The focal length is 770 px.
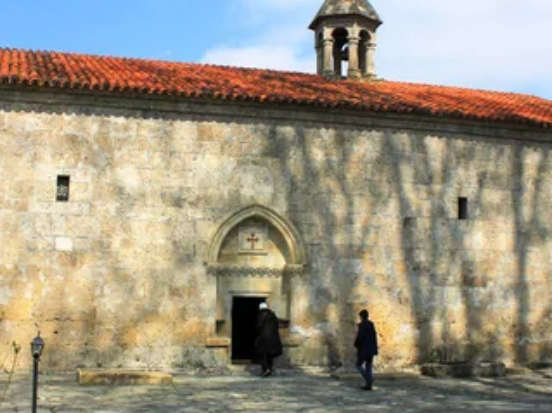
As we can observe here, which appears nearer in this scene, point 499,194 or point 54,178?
point 54,178

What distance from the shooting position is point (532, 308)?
16529 mm

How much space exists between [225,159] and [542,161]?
7.15m

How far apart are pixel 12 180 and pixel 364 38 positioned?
10.3 meters

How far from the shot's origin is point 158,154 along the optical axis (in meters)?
14.5

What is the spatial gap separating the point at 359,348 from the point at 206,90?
558 cm

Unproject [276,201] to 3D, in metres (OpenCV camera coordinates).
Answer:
(0.00, -0.10, 15.03)

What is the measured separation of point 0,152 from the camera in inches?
541

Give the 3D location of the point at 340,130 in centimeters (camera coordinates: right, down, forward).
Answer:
(129, -154, 1558)

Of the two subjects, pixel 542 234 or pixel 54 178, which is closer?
pixel 54 178

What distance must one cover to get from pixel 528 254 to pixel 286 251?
542 cm

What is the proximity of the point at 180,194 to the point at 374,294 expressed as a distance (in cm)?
433

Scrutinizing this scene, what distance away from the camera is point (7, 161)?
13.8m

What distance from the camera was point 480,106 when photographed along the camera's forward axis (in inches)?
683

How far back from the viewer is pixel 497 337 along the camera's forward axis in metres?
16.2

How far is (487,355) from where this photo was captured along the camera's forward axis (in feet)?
52.9

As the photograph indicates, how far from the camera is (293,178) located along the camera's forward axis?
15.2 m

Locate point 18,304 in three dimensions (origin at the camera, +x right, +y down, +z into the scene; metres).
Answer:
(-4.54, 1.73, 13.53)

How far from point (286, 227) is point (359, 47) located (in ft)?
23.6

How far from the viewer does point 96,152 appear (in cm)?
1420
